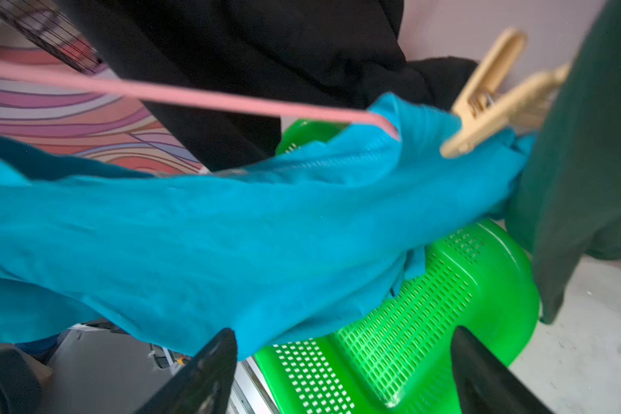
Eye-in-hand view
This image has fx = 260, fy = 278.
How far is the fingertip position from the beige clothespin?
=> Approx. 113 mm.
